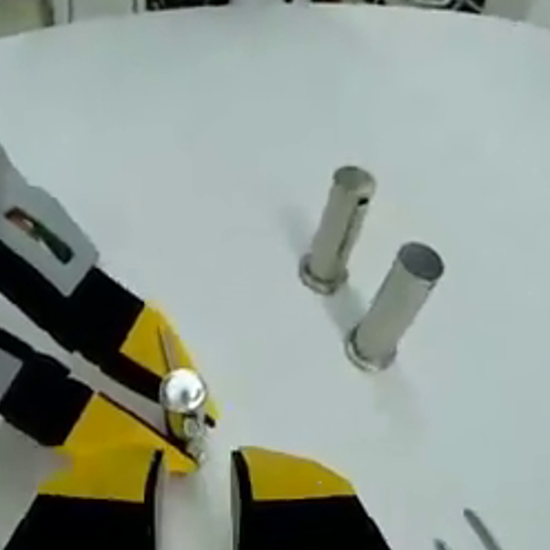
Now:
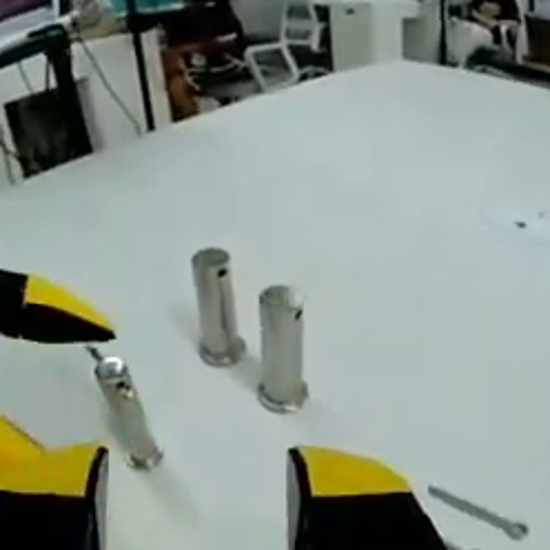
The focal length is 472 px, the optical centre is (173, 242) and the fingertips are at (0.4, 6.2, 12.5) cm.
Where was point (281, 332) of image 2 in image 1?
[404, 295]
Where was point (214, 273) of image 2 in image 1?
[352, 198]
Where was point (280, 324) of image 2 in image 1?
[406, 288]
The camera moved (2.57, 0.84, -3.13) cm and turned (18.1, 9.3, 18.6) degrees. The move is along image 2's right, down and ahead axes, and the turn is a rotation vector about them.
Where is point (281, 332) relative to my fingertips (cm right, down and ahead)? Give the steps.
Match in image 1: (404, 295)
Lens distortion: too large to triangulate
Depth by eye ~ 19.6 cm
Right of the camera = (x - centre x) * depth / focal length = (281 - 173) * 19.6 / 472 = 4.5 cm
Down from the camera = (y - centre y) * depth / focal length = (332 - 242) * 19.6 / 472 = 3.7 cm
Offset = (right, down, depth) - fingertips = (4.5, 3.7, 19.6) - (0.4, 6.2, 12.5) = (4.1, -2.5, 7.1) cm
Between the fingers? no
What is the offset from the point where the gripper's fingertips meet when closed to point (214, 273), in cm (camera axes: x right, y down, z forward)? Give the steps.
Match in image 1: (352, 198)
Lens distortion: too large to triangulate
Depth by eye ~ 22.8 cm
Right of the camera = (x - centre x) * depth / focal length = (214 - 173) * 22.8 / 472 = 2.0 cm
Down from the camera = (y - centre y) * depth / focal length = (273 - 242) * 22.8 / 472 = 1.5 cm
Offset = (right, down, depth) - fingertips = (2.0, 1.5, 22.8) - (0.4, 6.2, 12.5) = (1.6, -4.7, 10.3) cm
Between the fingers? no
